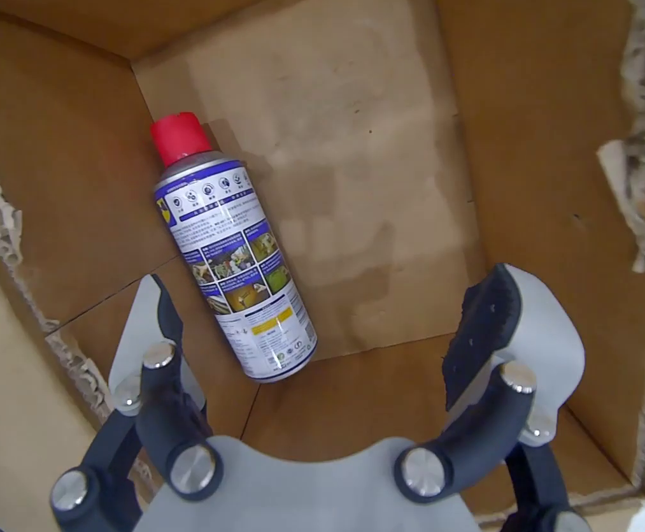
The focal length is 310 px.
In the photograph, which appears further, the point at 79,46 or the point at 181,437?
the point at 79,46

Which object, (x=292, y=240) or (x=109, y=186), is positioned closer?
(x=109, y=186)

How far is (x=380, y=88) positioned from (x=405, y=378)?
218mm

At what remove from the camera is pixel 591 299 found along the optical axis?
12.3cm

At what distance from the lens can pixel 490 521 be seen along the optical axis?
0.137m

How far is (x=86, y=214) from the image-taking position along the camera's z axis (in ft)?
0.497

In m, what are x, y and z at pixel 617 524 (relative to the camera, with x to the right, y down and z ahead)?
(0.141, 0.124, 0.125)

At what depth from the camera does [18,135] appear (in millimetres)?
123

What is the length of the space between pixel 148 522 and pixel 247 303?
15.7cm

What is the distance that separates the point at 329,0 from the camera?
0.631ft

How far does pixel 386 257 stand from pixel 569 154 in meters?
0.151

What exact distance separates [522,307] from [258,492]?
75mm

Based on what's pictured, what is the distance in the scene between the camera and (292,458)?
19.9 centimetres

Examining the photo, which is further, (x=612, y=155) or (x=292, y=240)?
(x=292, y=240)

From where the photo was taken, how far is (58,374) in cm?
12.3

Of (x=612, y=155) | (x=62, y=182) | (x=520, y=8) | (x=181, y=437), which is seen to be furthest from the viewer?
(x=62, y=182)

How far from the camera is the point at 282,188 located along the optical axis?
0.782 feet

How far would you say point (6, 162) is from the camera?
0.381ft

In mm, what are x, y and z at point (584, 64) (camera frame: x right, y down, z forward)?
(86, -66, 89)

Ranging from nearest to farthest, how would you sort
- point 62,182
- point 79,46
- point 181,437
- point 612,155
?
1. point 181,437
2. point 612,155
3. point 62,182
4. point 79,46

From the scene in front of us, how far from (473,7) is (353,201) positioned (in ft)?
0.447

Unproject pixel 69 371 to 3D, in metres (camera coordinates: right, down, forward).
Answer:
(-0.109, 0.046, 0.126)

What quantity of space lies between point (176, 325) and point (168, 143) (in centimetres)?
14.3
